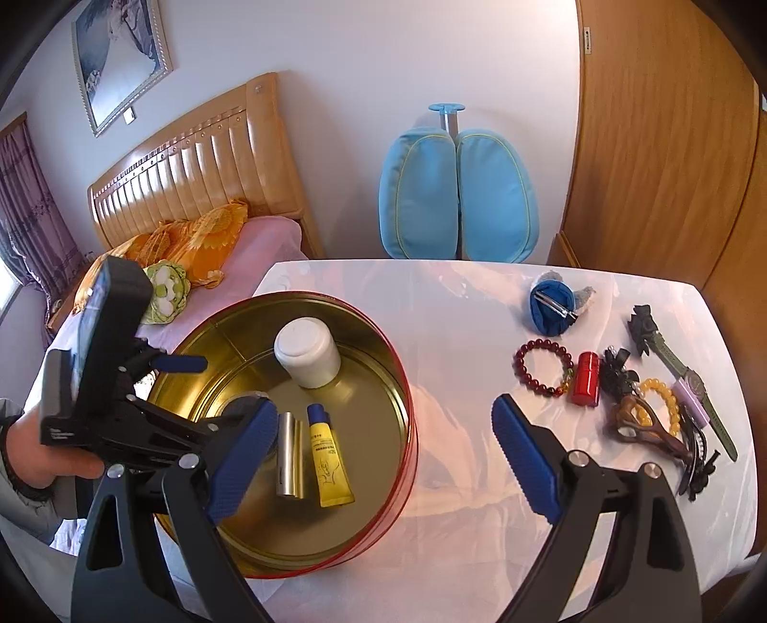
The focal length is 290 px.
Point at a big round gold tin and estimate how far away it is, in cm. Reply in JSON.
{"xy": [275, 537], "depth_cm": 19.8}
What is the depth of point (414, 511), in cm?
21.0
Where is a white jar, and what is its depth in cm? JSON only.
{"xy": [305, 347], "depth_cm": 26.4}
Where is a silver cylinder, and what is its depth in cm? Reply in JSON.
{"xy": [288, 429], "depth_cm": 25.5}
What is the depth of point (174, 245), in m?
1.02
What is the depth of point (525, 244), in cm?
71.6
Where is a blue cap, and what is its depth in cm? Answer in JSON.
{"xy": [315, 411], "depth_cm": 26.3}
